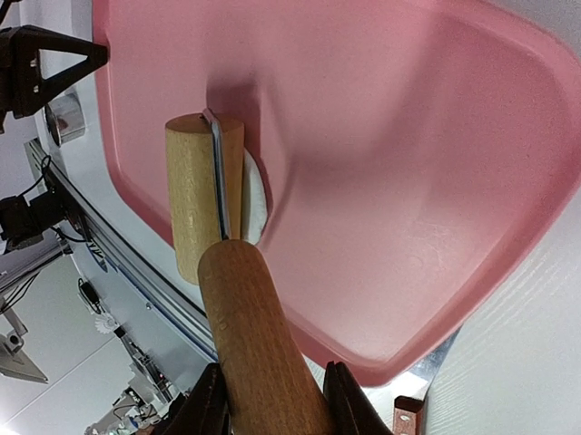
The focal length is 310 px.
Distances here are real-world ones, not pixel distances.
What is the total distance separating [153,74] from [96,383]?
198.2 cm

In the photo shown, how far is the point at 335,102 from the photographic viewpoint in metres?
0.12

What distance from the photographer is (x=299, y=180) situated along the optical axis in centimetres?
15.0

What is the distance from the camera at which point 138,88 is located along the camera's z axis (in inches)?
7.61

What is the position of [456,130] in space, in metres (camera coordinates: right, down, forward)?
(0.061, -0.031, 0.096)

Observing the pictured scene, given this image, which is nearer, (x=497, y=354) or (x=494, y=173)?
(x=494, y=173)

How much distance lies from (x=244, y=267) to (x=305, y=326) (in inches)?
4.64

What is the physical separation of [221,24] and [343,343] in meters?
0.20

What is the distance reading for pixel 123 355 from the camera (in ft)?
5.35

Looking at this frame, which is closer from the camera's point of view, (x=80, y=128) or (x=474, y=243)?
(x=474, y=243)

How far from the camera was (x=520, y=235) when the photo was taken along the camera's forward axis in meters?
0.10

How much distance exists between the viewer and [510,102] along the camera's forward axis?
0.08 meters

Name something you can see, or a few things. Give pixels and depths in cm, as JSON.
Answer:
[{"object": "dough", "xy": [255, 192], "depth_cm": 16.3}]

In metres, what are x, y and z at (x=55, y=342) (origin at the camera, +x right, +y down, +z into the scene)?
(-1.199, 0.653, 1.252)

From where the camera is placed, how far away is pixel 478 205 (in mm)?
104

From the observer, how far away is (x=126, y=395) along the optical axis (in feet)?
2.77

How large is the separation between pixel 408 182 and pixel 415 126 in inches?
0.93

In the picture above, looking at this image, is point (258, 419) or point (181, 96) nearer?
point (258, 419)
